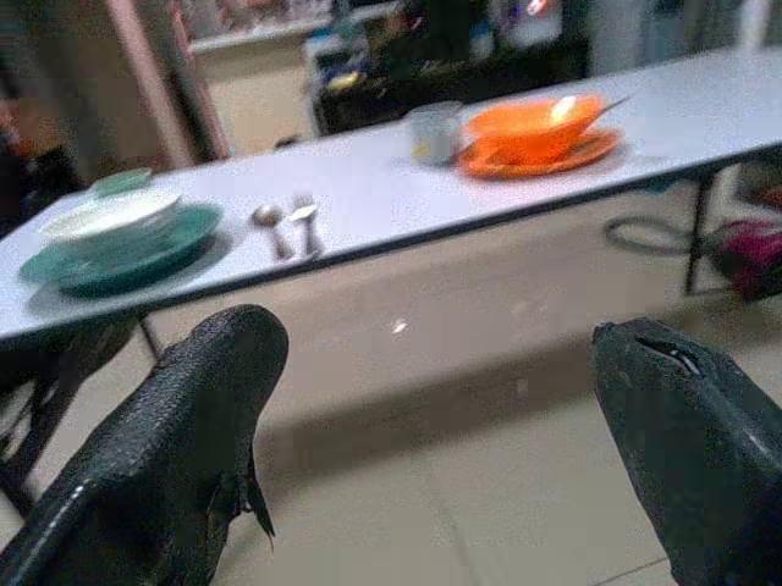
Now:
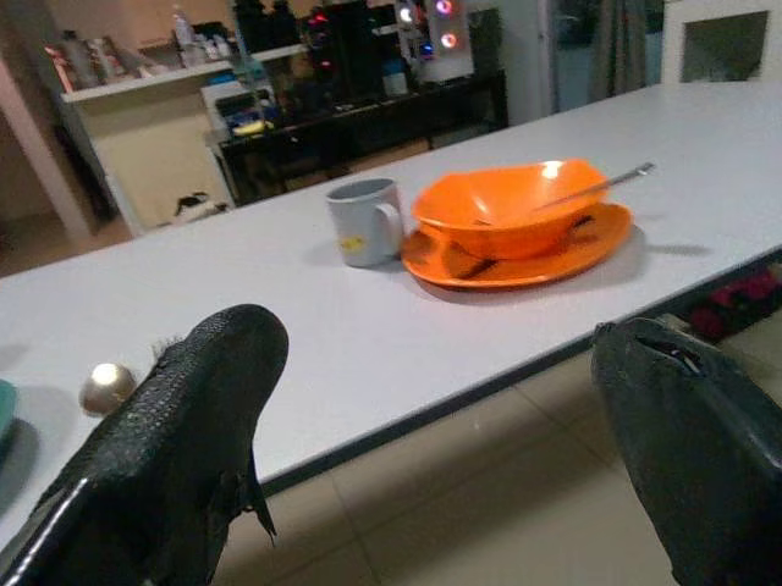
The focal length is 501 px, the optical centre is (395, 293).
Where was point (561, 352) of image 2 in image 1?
[546, 206]
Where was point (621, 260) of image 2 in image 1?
[608, 163]
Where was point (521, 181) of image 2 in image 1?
[545, 109]
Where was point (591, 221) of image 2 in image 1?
[597, 141]
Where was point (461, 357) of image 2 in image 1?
[483, 207]
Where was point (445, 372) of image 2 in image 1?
[471, 213]
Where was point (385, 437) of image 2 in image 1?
[430, 240]
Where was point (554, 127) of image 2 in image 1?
[607, 82]
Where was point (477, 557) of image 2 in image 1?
[501, 433]
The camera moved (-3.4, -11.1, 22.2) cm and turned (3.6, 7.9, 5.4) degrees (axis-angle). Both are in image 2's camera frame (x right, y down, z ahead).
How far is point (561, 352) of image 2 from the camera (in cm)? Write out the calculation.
Match in image 1: (546, 206)
Lens distortion: small
Corrected for the turn = (546, 206) rotated by (-3.6, -7.9, -5.4) degrees = (465, 230)
Disparity in y = 230 - 352 = -122 px
Pixels from centre = 230 - 293 = -63 px
Depth = (focal length * move down - pixels from centre * move ahead) / disparity = (501 * (-11.1) - (-63) * 22.2) / (-122) = (-5561.1 - (-1398.6)) / (-122) = -4162.5 / (-122) = 34.1 cm
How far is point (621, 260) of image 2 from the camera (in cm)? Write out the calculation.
Match in image 1: (608, 163)
Lens distortion: small
Corrected for the turn = (608, 163) rotated by (-3.6, -7.9, -5.4) degrees = (517, 186)
Disparity in x = 517 - 621 = -104 px
Pixels from centre = 517 - 395 = 122 px
Depth = (focal length * move right - pixels from centre * move ahead) / disparity = (501 * (-3.4) - 122 * 22.2) / (-104) = (-1703.4 - 2708.4) / (-104) = -4411.8 / (-104) = 42.4 cm
